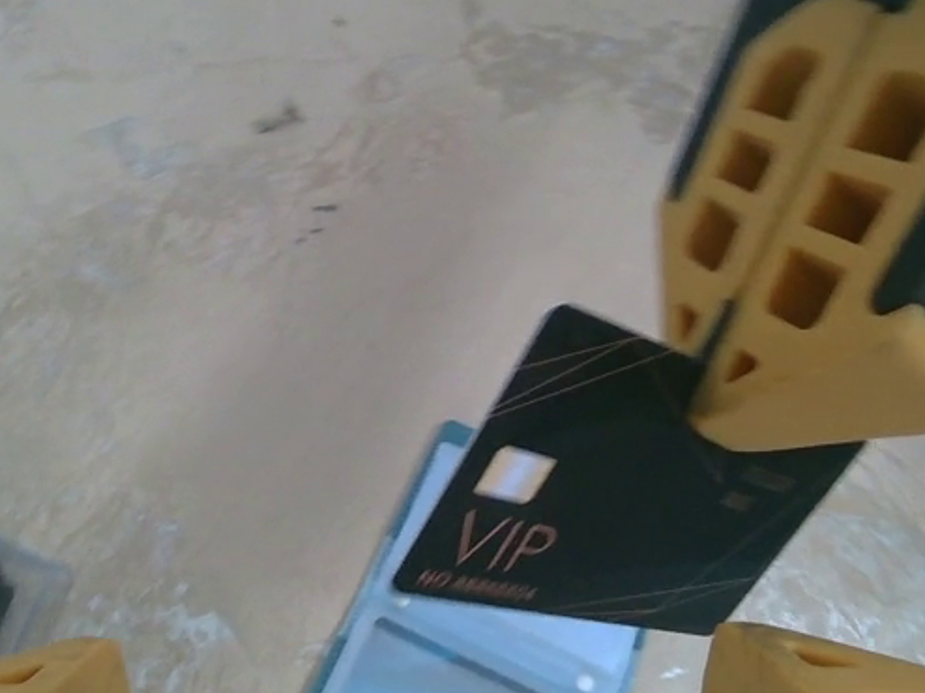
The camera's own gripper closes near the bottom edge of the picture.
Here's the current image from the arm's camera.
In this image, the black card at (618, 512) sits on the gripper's right.
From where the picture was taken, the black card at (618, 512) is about 0.125 metres away.
